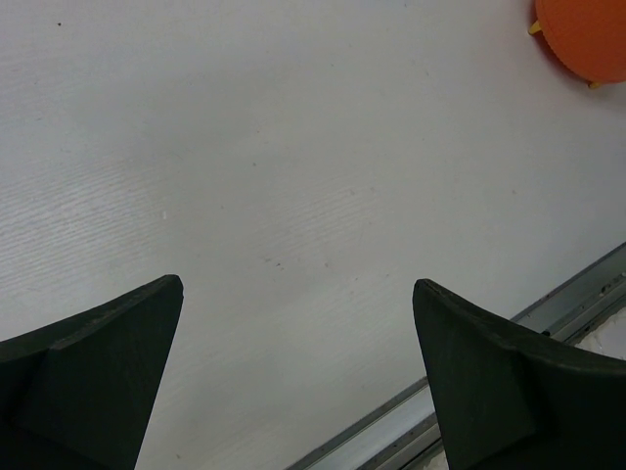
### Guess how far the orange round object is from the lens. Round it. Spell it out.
thirty-four centimetres

